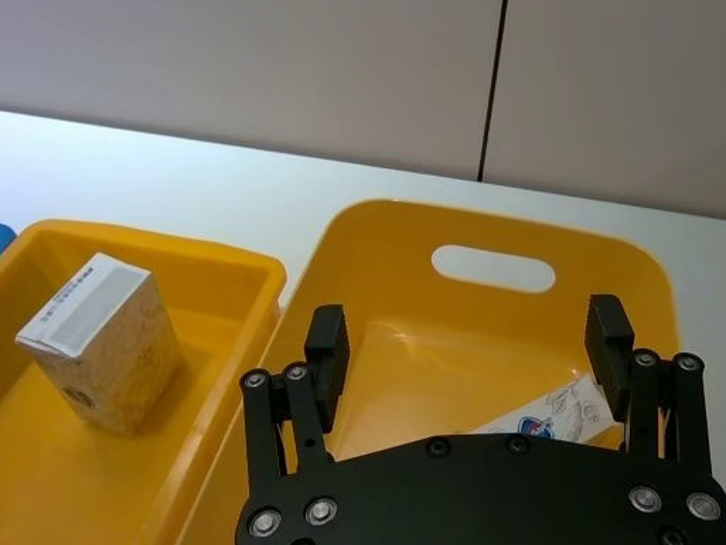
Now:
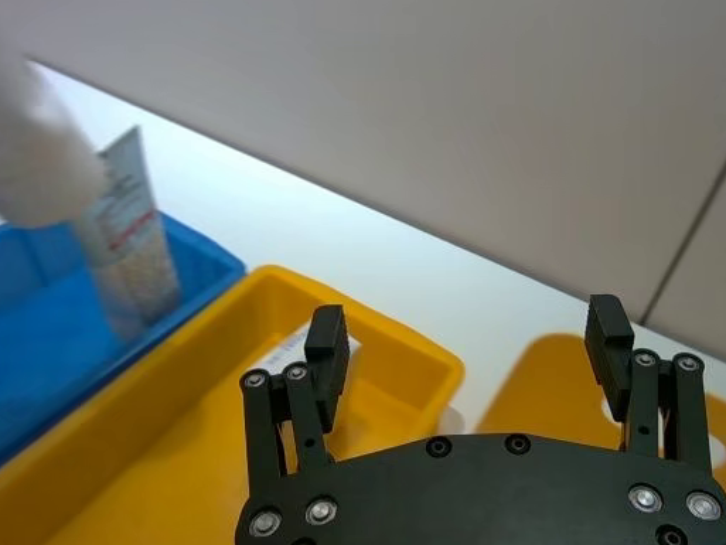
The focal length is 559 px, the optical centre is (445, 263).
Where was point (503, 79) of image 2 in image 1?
out of view
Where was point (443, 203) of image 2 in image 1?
[245, 109]
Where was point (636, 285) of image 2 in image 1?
[461, 147]
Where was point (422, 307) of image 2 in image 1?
[247, 223]
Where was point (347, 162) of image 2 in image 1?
[125, 90]
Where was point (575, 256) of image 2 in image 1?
[393, 130]
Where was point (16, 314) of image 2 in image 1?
out of view
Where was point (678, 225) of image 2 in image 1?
[478, 68]
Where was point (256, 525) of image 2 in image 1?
on the gripper
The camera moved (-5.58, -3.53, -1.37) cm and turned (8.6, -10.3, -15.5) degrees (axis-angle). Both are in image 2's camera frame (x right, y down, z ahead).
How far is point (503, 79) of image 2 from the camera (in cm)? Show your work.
Match in image 1: out of view, so can't triangulate
Depth: about 47.6 cm
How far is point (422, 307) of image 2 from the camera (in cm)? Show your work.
Match in image 1: (247, 223)
Lens distortion: small
Without the rotation = (247, 223) rotated by (-8.6, 10.3, 15.5) degrees = (360, 270)
Disparity in x = 360 - 422 = -62 px
Pixels from centre = 360 - 445 = -85 px
Depth = (focal length * move right - pixels from centre * move ahead) / disparity = (559 * (-5.58) - (-85) * (-1.37)) / (-62) = (-3119.22 - 116.45) / (-62) = -3235.67 / (-62) = 52.2 cm
